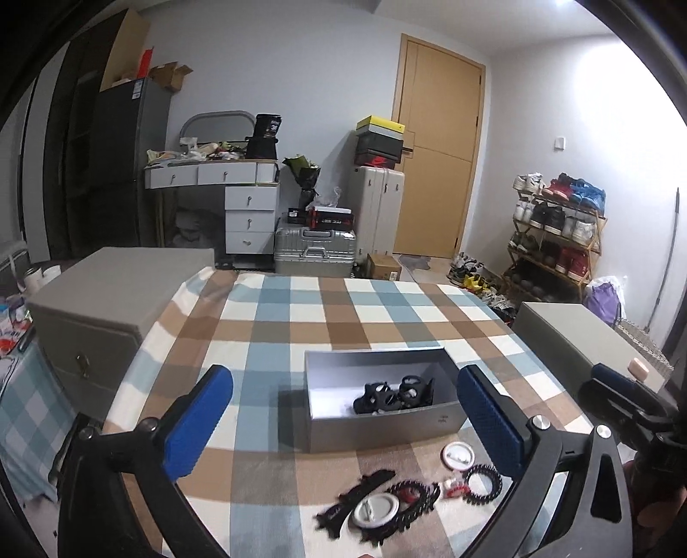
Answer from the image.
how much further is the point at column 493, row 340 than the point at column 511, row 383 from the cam 113 millimeters.
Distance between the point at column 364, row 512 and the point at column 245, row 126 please 2174 millimeters.
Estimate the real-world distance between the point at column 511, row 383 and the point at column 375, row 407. 255 millimeters.
